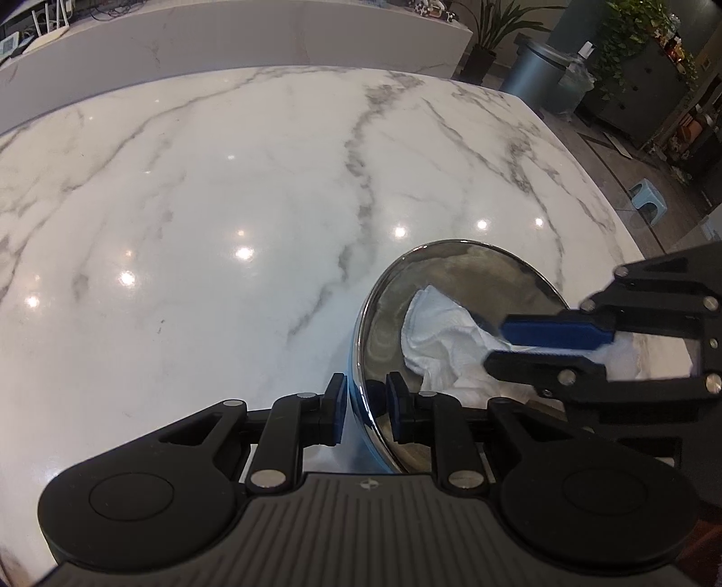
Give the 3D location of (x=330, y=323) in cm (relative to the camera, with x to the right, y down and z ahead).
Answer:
(-2.2, 1.3, 19.8)

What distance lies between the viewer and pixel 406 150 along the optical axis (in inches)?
11.80

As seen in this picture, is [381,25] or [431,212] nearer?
[431,212]

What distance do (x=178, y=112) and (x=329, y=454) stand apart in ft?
1.057

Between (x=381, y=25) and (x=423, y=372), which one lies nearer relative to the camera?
(x=423, y=372)

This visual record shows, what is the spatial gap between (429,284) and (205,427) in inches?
5.17

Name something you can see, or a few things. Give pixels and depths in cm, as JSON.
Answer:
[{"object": "white marble table", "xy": [225, 203], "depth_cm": 21.7}, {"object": "small blue stool", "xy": [645, 192], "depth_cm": 130.0}, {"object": "shiny steel bowl", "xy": [469, 267], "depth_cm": 18.2}, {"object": "towel", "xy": [446, 342], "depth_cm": 16.7}, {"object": "grey bin", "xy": [541, 76], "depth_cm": 120.1}]

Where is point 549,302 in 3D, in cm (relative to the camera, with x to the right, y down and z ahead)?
(10.2, 0.1, 17.0)

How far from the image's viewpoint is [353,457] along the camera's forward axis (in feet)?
0.545

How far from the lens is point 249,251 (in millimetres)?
206

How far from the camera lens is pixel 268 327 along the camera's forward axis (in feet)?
0.613

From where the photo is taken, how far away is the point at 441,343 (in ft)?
0.550

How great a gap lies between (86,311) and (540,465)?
23.3 centimetres

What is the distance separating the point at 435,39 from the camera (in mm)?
1102

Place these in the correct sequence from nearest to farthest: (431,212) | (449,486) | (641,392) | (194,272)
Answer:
(449,486)
(641,392)
(194,272)
(431,212)

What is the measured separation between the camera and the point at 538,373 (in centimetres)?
12.5

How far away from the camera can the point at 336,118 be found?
297 millimetres

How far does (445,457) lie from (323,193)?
21.8 cm
